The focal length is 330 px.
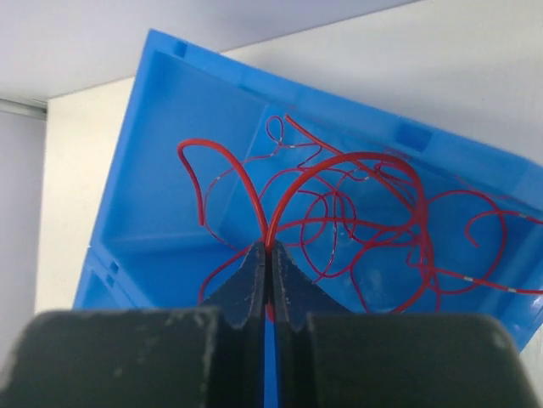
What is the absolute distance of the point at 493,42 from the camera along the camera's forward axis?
18.5 cm

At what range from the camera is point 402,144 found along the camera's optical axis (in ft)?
0.354

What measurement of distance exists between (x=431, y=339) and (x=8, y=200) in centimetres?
75.7

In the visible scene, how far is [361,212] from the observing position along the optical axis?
22.7cm

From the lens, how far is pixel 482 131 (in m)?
0.188

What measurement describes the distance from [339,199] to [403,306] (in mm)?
82

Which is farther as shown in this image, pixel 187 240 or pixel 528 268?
pixel 187 240

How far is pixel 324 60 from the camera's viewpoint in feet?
0.814

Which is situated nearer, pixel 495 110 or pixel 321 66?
pixel 495 110

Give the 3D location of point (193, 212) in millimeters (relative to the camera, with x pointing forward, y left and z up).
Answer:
(270, 65, -3)

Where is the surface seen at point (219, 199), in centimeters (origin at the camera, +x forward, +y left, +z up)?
(28.5, 4.6, 0.8)

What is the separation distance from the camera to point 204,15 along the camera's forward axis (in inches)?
10.35

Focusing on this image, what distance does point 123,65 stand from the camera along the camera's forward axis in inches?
14.99

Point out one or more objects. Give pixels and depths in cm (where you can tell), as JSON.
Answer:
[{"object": "blue bin", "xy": [170, 59], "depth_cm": 19.4}, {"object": "red cables", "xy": [355, 204]}]

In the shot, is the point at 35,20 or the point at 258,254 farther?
the point at 35,20

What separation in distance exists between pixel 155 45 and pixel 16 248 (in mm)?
620

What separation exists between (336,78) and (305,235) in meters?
0.119

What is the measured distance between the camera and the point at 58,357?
0.101 ft
